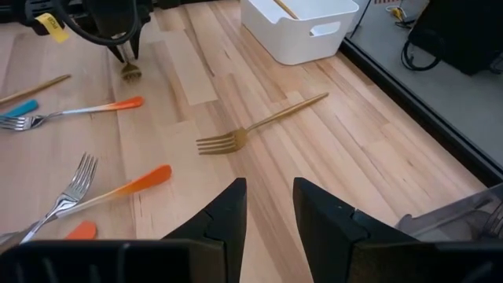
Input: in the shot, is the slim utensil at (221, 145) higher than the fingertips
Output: Yes.
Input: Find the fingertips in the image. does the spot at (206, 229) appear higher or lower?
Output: The spot at (206, 229) is lower in the image.
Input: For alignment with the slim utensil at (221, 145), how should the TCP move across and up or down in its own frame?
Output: To line the gripper up with the slim utensil at (221, 145) in its own frame, it should move 4.5 cm left and 5.3 cm down.
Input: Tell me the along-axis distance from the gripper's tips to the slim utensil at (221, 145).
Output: Something like 18.8 cm.
